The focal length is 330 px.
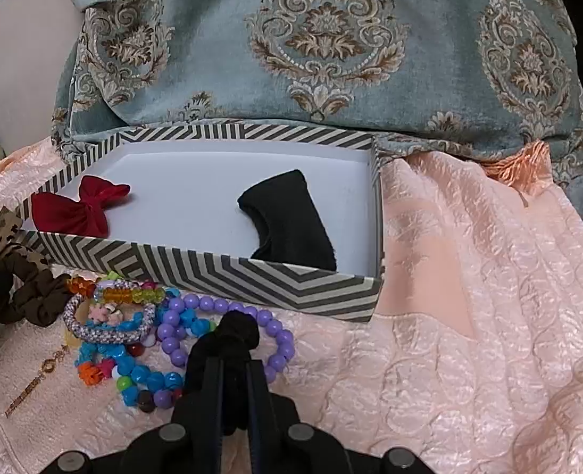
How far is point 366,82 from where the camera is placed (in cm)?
38.5

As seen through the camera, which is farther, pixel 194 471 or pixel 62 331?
pixel 62 331

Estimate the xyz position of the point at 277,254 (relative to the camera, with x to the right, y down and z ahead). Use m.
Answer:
(-0.008, 0.010, 0.191)

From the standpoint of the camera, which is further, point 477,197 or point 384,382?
point 477,197

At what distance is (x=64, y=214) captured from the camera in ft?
0.774

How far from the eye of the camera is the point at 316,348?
17.0cm

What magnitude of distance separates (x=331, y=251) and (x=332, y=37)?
1.094 ft

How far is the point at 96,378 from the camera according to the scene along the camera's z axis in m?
0.139

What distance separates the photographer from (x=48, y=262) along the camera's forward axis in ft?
0.727

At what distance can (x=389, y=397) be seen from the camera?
14.2 centimetres

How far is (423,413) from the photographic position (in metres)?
0.133

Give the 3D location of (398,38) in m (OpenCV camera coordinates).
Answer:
(0.151, -0.261, 0.356)

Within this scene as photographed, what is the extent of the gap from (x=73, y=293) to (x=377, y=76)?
410 mm

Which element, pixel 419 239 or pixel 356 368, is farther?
pixel 419 239

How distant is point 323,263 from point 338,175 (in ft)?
0.545

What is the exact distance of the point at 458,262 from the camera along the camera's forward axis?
23.3 cm

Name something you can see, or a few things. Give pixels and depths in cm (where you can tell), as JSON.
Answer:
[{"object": "black scrunchie", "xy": [238, 339]}, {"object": "purple bead bracelet", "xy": [281, 341]}, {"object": "pink quilted bedspread", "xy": [456, 347], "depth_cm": 16.3}]

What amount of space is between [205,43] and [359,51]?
21.7 centimetres
